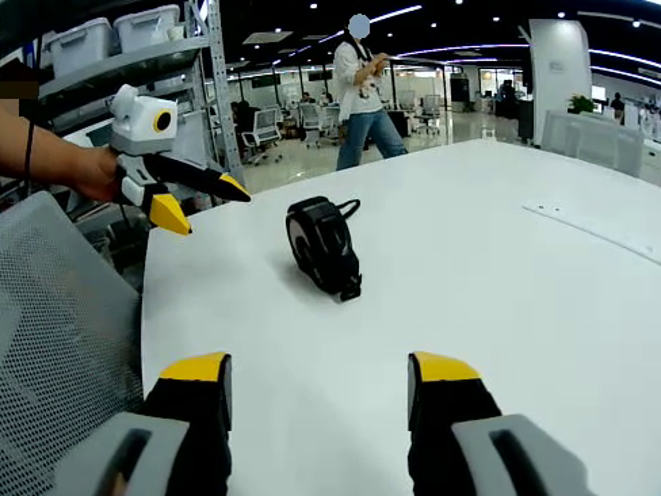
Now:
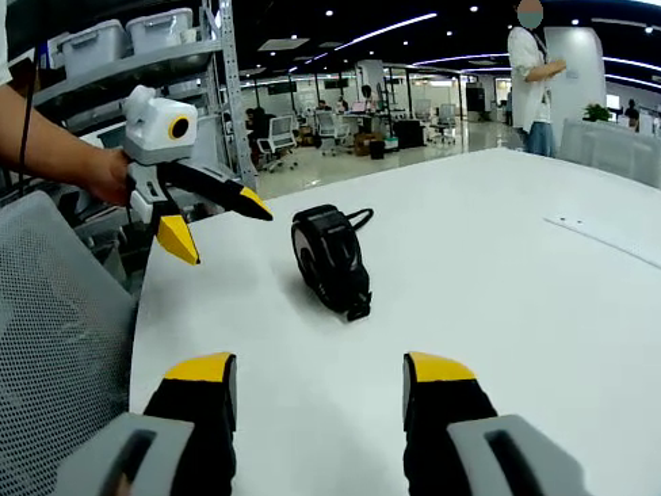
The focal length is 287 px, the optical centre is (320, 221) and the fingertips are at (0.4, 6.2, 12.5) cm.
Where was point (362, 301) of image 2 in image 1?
[353, 283]
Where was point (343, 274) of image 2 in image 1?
[335, 259]
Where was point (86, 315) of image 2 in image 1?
[92, 311]
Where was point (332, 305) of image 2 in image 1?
[326, 287]
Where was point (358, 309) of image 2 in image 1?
[350, 290]
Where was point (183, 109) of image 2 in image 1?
[167, 104]
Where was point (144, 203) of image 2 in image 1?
[135, 187]
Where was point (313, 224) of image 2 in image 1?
[307, 214]
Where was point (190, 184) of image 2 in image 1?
[179, 179]
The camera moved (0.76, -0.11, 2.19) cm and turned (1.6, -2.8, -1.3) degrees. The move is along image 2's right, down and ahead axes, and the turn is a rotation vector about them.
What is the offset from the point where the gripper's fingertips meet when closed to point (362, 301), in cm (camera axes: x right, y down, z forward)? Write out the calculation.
In image 1: (353, 283)
Lens distortion: small
With the camera's turn undone = (353, 283) rotated by (-1.6, 2.8, 1.3) degrees = (366, 293)
Parallax in y = 293 - 301 = -8 px, too small to triangulate
Estimated depth: about 24.3 cm
Right of the camera: about 3.6 cm
Down from the camera: about 7.0 cm
Offset = (right, down, depth) - fingertips = (3.6, 7.0, 24.3) - (0.4, 6.2, 12.5) = (3.2, 0.8, 11.8) cm
Is that point where the fingertips would close? no
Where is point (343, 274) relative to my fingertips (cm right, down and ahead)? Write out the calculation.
In image 1: (335, 259)
Lens distortion: small
With the camera's turn undone = (335, 259) rotated by (-1.6, 2.8, 1.3) degrees = (348, 268)
Parallax in y = 268 - 274 = -6 px, too small to triangulate
Estimated depth: about 24.0 cm
Right of the camera = (x - centre x) * depth / focal length = (343 - 320) * 24.0 / 287 = 1.9 cm
Down from the camera = (y - centre y) * depth / focal length = (274 - 221) * 24.0 / 287 = 4.4 cm
Offset = (right, down, depth) - fingertips = (1.9, 4.4, 24.0) - (0.4, 6.2, 12.5) = (1.5, -1.8, 11.5) cm
Is that point where the fingertips would close? no
